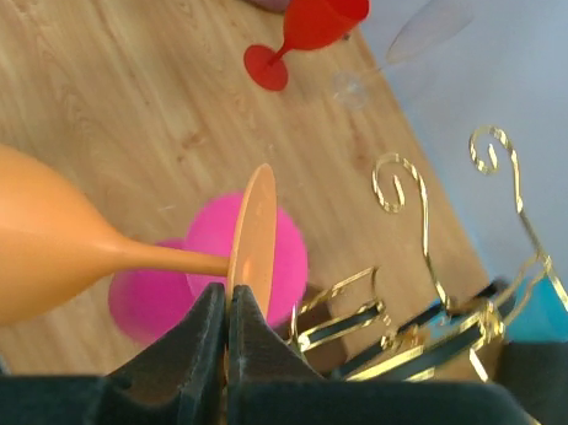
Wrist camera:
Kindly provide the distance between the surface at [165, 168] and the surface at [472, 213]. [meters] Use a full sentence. The 3D distance between the surface at [165, 168] and the surface at [472, 213] comes to 0.540 m.
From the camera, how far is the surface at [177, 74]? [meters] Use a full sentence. The distance between the lens and the surface at [177, 74] is 0.598 m.
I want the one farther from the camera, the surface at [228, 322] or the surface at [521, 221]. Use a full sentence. Of the surface at [228, 322] and the surface at [521, 221], the one with the larger depth is the surface at [521, 221].
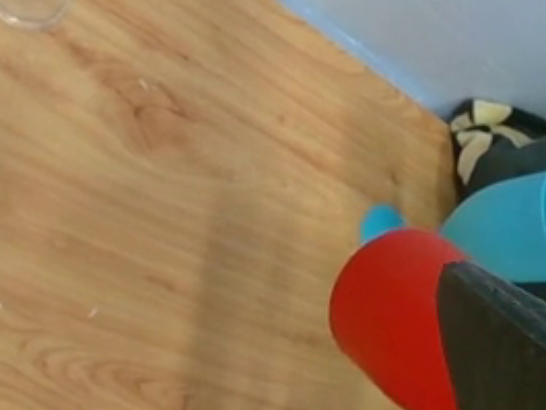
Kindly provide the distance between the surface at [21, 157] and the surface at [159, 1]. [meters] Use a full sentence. The 3D distance between the surface at [21, 157] and the surface at [159, 1] comes to 0.169 m.
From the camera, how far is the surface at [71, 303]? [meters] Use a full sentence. The distance between the lens and the surface at [71, 303] is 0.489 m.
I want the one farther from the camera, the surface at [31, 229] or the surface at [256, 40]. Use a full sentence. Of the surface at [31, 229] and the surface at [256, 40], the one with the larger depth is the surface at [256, 40].
